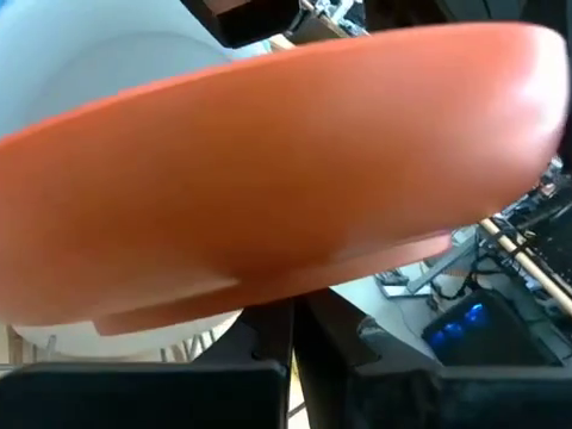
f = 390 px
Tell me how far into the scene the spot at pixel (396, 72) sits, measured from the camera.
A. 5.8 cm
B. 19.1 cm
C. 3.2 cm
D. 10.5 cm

A

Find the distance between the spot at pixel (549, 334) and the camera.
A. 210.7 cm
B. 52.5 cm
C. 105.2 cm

A

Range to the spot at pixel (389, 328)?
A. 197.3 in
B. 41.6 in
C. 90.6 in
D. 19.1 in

C

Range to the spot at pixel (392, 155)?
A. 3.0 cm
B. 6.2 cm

B

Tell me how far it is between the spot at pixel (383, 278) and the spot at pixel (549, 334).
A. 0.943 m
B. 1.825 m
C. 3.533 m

A

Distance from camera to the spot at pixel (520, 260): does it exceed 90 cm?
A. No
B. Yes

B

